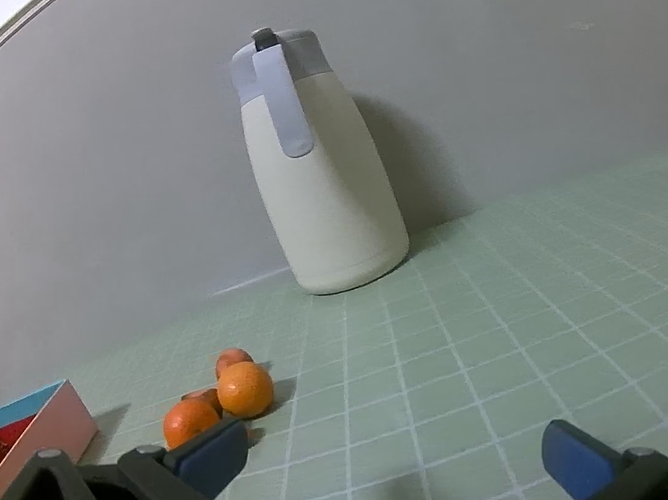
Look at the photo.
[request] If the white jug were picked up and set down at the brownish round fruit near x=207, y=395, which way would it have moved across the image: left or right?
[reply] left
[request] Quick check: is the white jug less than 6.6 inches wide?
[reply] Yes.
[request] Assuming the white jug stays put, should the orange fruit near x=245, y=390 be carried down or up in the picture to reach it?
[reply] up
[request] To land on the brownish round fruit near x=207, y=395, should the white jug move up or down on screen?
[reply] down
